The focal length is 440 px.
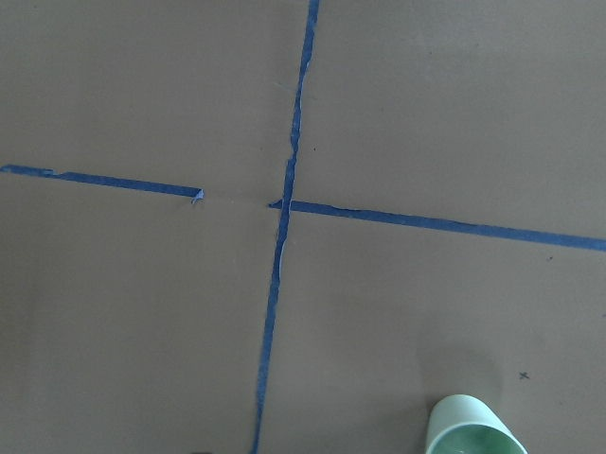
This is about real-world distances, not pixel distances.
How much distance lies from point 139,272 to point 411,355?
290mm

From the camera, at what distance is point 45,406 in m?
0.491

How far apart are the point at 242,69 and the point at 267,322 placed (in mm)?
256

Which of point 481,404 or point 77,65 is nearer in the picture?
point 481,404

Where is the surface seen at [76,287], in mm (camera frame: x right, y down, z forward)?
(-252, 68, 483)

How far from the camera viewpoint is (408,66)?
409 millimetres

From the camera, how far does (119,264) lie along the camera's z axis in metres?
0.472

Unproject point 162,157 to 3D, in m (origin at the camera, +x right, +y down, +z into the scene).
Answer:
(-0.150, -0.072, 0.462)

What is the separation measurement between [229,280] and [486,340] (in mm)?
250

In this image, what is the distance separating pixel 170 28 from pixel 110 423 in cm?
42.8

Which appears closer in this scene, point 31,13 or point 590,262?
point 590,262

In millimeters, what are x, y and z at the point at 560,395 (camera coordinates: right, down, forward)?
(224, 149, 382)

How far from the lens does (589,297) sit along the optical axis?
1.236ft

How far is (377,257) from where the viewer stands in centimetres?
41.4

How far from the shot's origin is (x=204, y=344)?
0.451m

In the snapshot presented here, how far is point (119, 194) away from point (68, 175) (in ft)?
0.221

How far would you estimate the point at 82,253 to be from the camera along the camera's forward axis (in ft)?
1.578

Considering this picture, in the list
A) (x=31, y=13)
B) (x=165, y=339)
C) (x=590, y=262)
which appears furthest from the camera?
(x=31, y=13)

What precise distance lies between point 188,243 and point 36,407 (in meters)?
0.265

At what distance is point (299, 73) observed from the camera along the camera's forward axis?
431 millimetres

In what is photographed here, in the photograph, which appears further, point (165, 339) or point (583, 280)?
point (165, 339)

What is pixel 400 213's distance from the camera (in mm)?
410

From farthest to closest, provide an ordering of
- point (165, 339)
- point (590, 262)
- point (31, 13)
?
point (31, 13)
point (165, 339)
point (590, 262)
